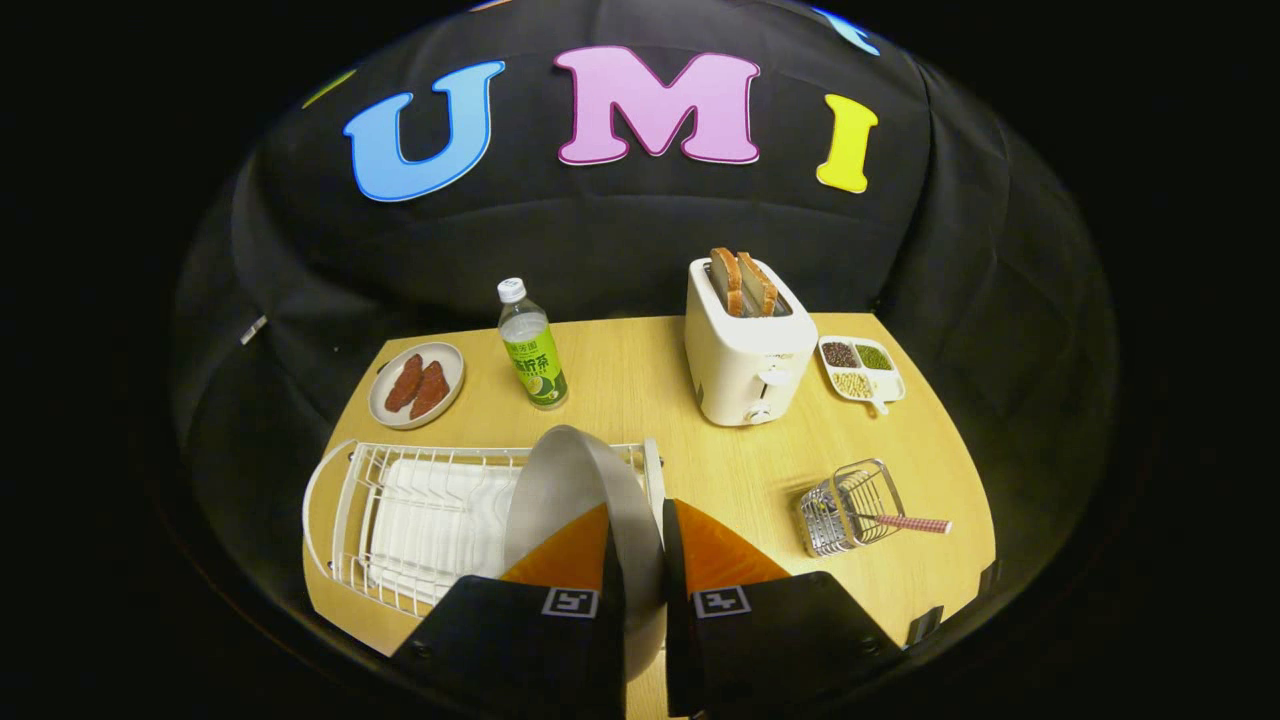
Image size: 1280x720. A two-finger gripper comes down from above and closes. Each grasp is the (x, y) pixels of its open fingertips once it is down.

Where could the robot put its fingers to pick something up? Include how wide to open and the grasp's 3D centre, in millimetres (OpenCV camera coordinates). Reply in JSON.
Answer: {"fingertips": [[496, 315], [538, 302]], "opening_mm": 51, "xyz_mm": [-145, -81, 335]}

